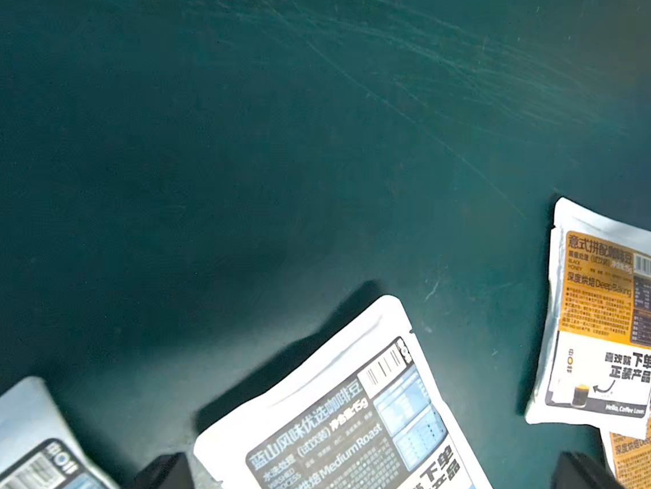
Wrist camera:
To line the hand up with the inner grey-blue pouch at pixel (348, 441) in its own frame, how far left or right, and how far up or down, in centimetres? 1.1 centimetres to the left / 6.4 centimetres down
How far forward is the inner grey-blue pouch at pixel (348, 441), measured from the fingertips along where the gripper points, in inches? About 1.8 inches
